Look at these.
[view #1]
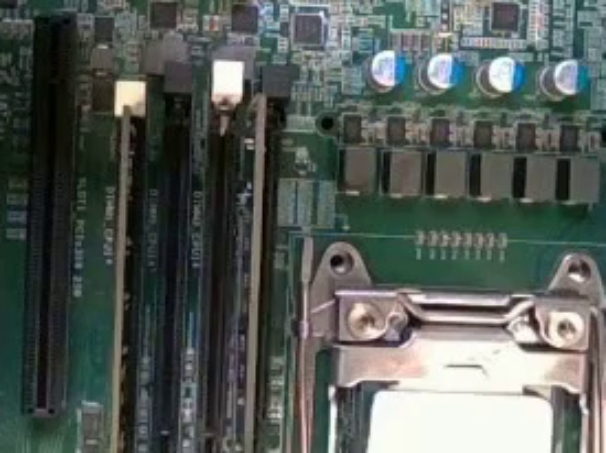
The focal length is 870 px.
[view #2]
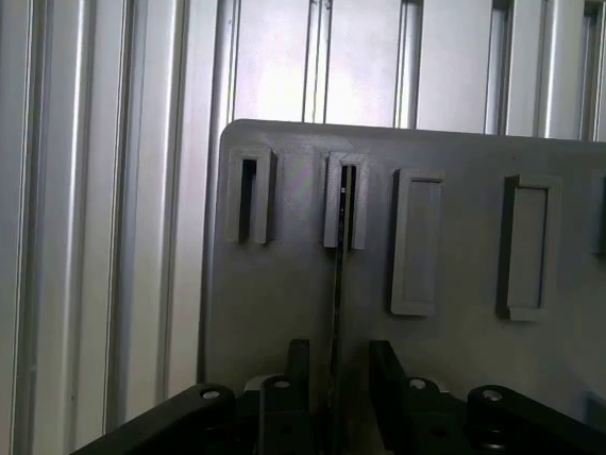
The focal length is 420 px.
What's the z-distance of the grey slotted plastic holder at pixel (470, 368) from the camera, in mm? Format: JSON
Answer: {"value_mm": 174}
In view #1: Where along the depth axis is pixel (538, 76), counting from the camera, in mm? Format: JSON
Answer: {"value_mm": 211}
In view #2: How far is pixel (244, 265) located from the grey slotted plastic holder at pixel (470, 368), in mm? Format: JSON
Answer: {"value_mm": 104}
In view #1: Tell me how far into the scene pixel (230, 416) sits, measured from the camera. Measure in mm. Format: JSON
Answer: {"value_mm": 201}
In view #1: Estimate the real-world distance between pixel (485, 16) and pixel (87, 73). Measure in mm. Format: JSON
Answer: {"value_mm": 94}
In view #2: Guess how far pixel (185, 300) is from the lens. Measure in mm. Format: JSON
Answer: {"value_mm": 181}
